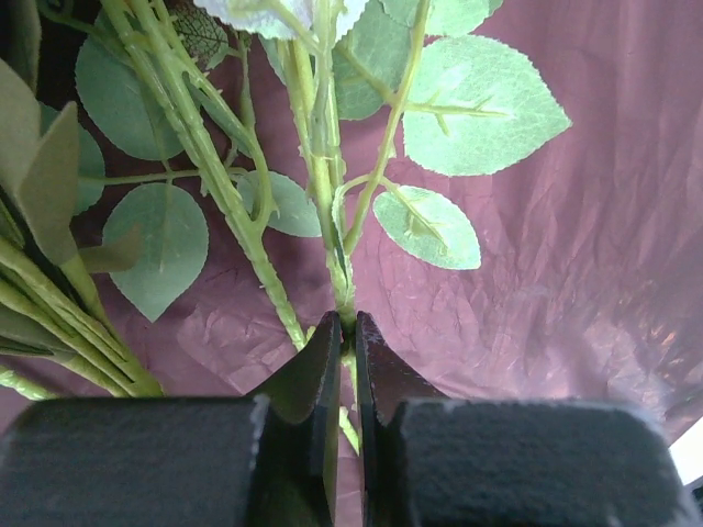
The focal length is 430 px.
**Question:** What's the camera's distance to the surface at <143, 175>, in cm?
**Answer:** ~13.0cm.

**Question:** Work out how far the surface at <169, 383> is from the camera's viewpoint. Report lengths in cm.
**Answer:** ~16.7cm.

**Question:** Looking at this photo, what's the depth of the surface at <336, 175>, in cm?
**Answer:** ~11.5cm.

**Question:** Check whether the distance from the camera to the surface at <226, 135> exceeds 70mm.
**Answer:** Yes.

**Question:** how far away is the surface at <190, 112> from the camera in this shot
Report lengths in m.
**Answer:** ~0.108m.

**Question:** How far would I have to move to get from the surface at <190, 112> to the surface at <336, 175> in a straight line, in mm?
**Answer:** ~40mm.

